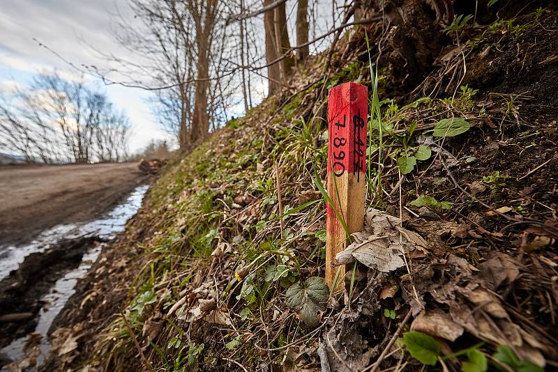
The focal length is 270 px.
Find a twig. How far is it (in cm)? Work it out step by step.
Pixel: (470, 195)
Opposite edges: (439, 159), (517, 221)
Apparent size = √((517 - 439)² + (221 - 159)²) = 100 px
Physical size ≈ 14.6 cm
Depth = focal length · physical size / apparent size = 270 · 14.6 / 100 = 39.4 cm
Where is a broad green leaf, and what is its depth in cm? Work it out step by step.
Pixel: (308, 299)
Opposite edges: (303, 321), (312, 276)
Apparent size = √((312 - 303)² + (321 - 276)²) = 46 px
Physical size ≈ 6.5 cm
Depth = focal length · physical size / apparent size = 270 · 6.5 / 46 = 38.2 cm
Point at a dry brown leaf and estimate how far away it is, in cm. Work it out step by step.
Pixel: (381, 243)
Opposite edges: (335, 256), (420, 235)
Apparent size = √((420 - 335)² + (256 - 235)²) = 88 px
Physical size ≈ 11.1 cm
Depth = focal length · physical size / apparent size = 270 · 11.1 / 88 = 34.1 cm
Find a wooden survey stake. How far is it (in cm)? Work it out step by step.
Pixel: (344, 171)
Opposite edges: (336, 290), (351, 83)
Apparent size = √((351 - 336)² + (290 - 83)²) = 208 px
Physical size ≈ 26.7 cm
Depth = focal length · physical size / apparent size = 270 · 26.7 / 208 = 34.7 cm
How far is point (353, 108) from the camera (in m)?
0.34
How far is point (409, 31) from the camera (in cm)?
58.1
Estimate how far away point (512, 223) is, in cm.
32.8
